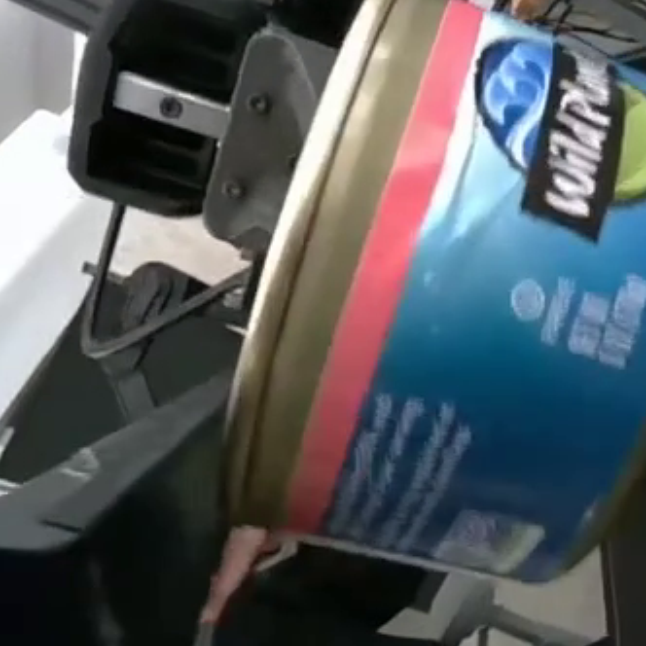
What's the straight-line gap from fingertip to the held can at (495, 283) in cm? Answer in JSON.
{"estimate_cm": 3.5}
